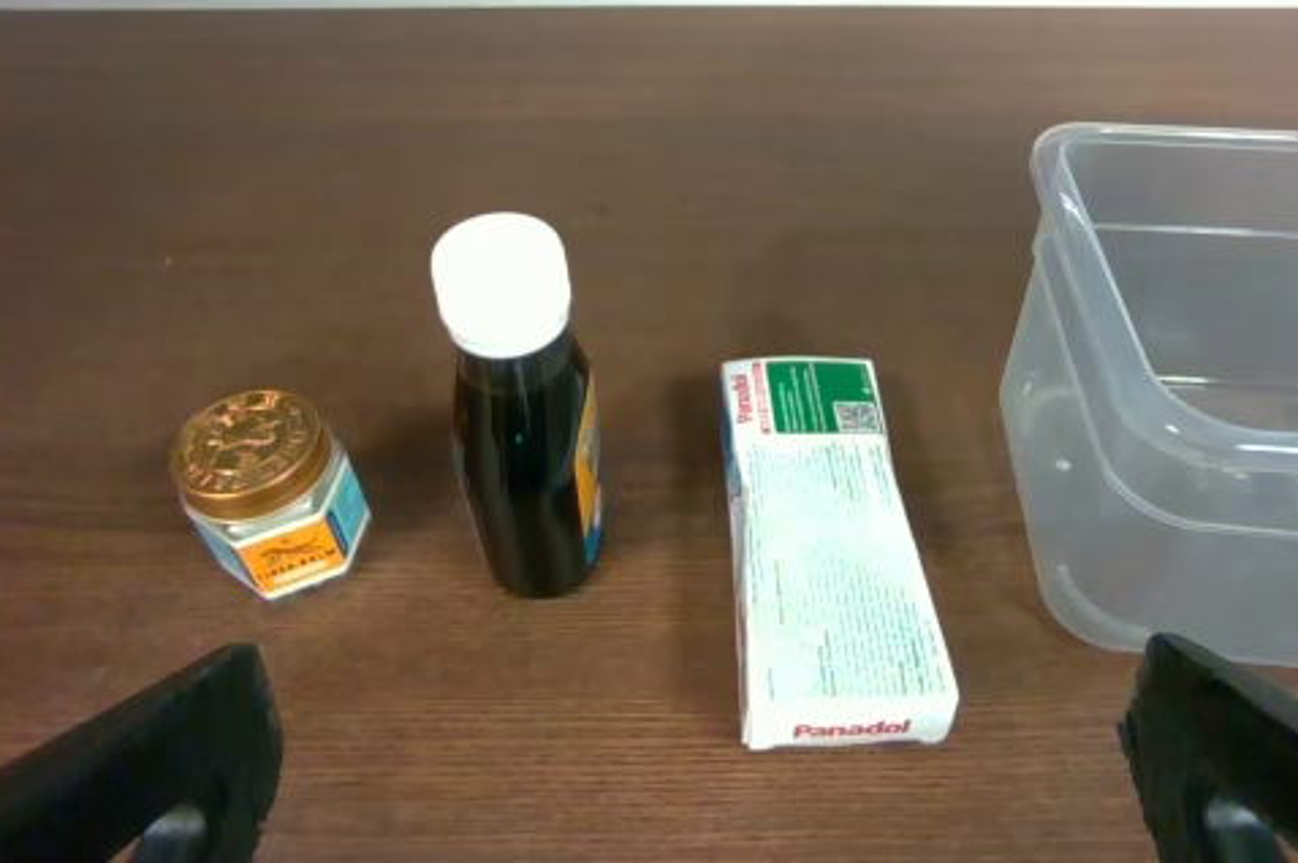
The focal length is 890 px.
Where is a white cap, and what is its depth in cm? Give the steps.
Location: (501, 267)
Endpoints: (435, 284), (568, 284)
Apparent size = 568 − 435 = 133 px
Actual size ≈ 2.9 cm
Depth = focal length × actual size ÷ apparent size = 890 × 2.9 ÷ 133 = 19.4 cm
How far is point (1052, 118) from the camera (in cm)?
47.5
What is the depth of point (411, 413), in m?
0.32
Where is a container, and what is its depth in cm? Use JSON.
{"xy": [1291, 375], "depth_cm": 32.4}
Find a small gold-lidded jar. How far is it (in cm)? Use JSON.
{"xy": [270, 495], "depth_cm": 22.9}
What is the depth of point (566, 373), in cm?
21.3
